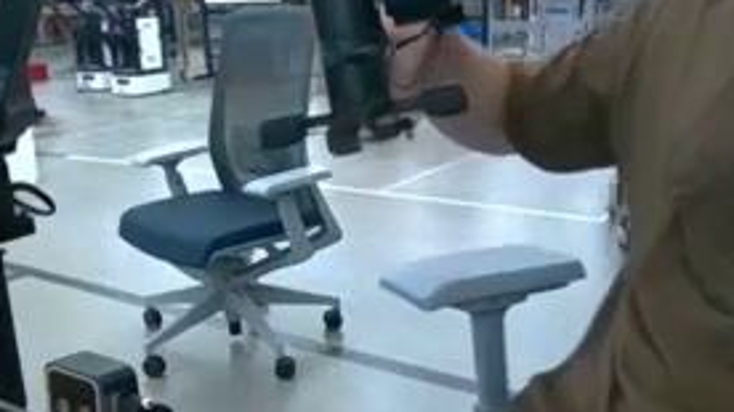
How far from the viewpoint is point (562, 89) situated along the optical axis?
2.232 feet

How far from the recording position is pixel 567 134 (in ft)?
2.23

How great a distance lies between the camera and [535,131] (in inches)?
27.33

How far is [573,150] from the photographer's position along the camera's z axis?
2.246 feet
